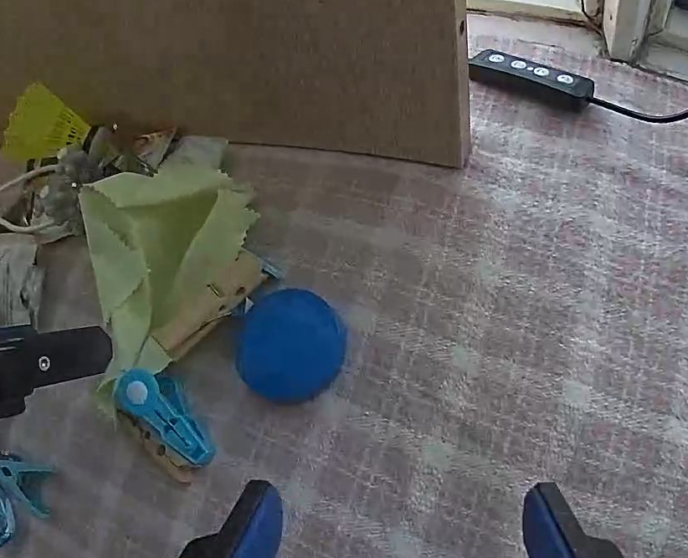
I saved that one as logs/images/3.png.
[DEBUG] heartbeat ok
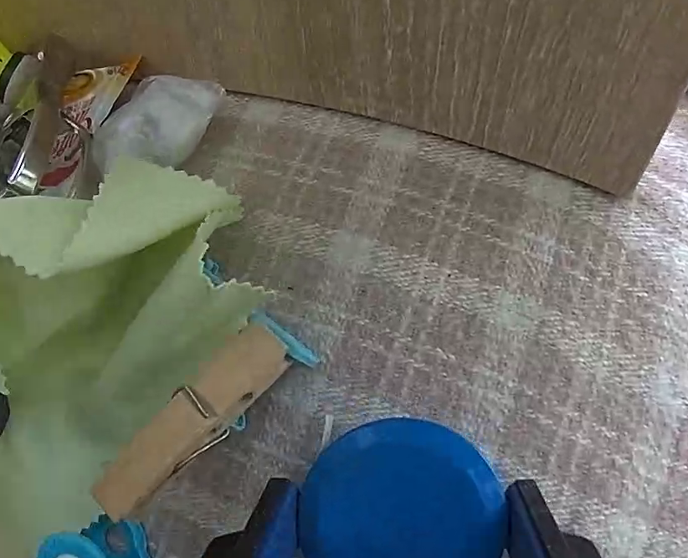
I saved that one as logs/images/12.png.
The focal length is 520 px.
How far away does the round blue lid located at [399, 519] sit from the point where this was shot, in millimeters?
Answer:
Roughly 93 mm.
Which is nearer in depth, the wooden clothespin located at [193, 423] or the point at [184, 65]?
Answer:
The wooden clothespin located at [193, 423] is nearer the lens.
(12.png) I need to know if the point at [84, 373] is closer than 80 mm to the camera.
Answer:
no
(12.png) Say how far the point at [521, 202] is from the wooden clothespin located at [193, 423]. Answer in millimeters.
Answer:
About 91 mm, straight-line.
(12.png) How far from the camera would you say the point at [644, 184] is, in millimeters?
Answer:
117 mm, roughly.
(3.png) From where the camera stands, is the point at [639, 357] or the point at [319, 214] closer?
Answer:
The point at [639, 357] is nearer.
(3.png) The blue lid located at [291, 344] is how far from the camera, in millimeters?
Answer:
It's roughly 190 mm from the lens.
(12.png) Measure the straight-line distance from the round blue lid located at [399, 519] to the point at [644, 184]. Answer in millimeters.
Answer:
I get 103 mm.
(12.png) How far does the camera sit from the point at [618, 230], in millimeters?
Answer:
Somewhere near 114 mm.
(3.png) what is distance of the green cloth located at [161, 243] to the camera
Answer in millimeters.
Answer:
Depth: 203 mm.
